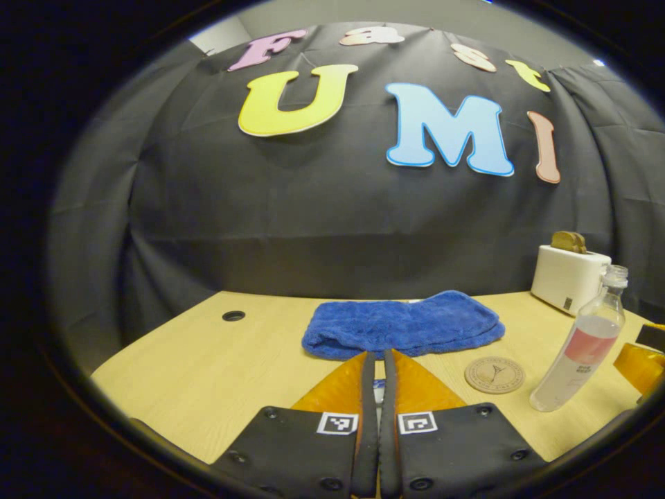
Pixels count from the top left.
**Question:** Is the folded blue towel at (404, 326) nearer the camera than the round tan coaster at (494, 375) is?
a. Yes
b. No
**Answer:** b. No

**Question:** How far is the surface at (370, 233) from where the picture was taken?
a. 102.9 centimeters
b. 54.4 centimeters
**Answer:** b. 54.4 centimeters

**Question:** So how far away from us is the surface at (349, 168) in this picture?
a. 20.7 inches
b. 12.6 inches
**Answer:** a. 20.7 inches

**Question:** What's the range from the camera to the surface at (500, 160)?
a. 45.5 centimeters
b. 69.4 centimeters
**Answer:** a. 45.5 centimeters

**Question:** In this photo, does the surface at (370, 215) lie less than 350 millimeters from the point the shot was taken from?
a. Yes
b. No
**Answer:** b. No

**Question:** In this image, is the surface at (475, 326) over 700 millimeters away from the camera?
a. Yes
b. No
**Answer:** b. No

